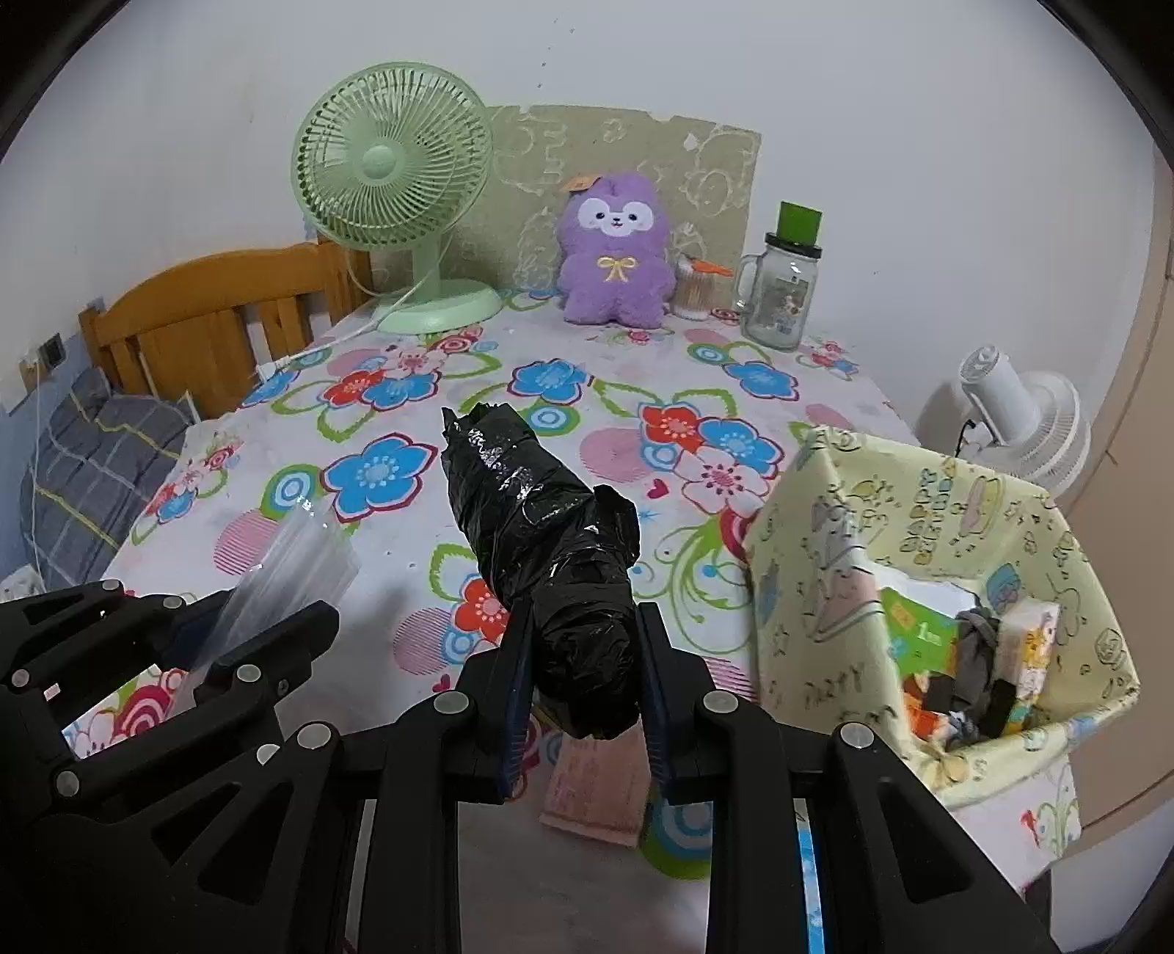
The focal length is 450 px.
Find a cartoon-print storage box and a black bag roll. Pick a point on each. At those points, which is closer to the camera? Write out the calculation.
Cartoon-print storage box: pixel (825, 544), depth ≈ 14.7 cm
Black bag roll: pixel (552, 541), depth ≈ 12.4 cm
Depths: 12.4 < 14.7
Closer: black bag roll
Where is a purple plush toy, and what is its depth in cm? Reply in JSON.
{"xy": [613, 230], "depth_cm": 46.5}
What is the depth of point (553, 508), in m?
0.127
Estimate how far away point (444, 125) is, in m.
0.302
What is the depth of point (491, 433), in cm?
13.4
